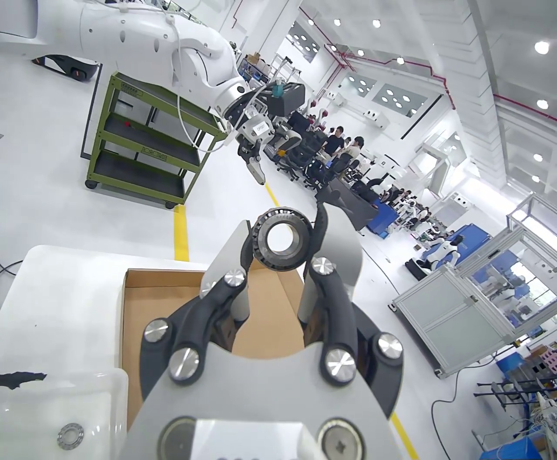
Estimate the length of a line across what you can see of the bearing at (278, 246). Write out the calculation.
Real span ≈ 3.8 cm
Edge pixels: (274, 270), (286, 207)
Span in pixels = √((286 − 274)² + (270 − 207)²) = 64 px
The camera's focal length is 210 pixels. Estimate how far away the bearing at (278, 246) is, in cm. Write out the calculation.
Depth = focal length × real span ÷ span in pixels = 210 × 3.8 ÷ 64 = 12.5 cm
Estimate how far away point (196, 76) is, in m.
0.348
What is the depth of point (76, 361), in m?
0.359
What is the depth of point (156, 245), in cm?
131.9
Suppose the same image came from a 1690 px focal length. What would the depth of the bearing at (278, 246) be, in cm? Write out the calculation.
Depth = focal length × real span ÷ span in pixels = 1690 × 3.8 ÷ 64 = 100.3 cm
